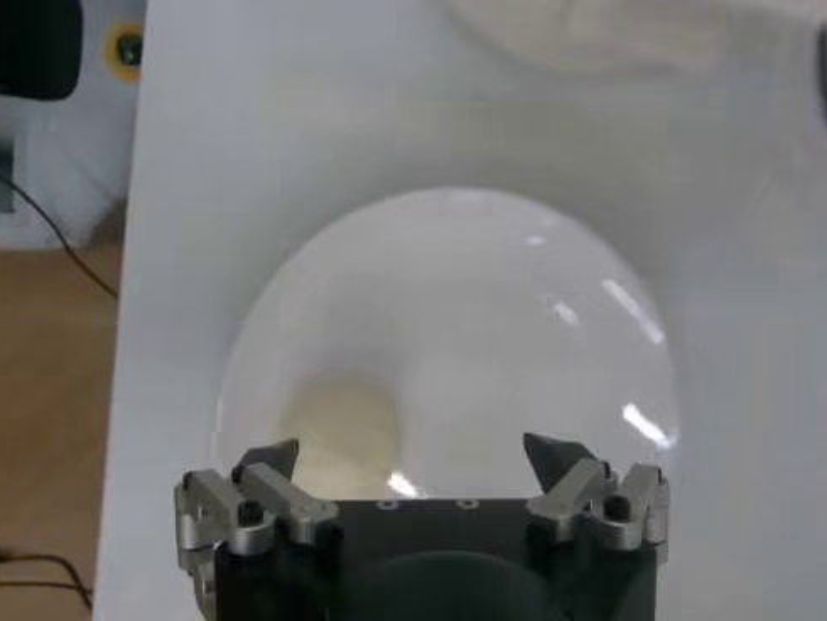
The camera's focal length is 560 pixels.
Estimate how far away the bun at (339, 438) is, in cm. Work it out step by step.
Real span ≈ 6.6 cm
Endpoints: (299, 438), (397, 438)
Span in the image = 397 − 299 = 98 px
Depth = focal length × real span / span in the image = 560 × 6.6 / 98 = 37.7 cm
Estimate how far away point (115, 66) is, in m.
0.798
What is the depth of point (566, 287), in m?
0.387
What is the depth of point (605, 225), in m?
0.397
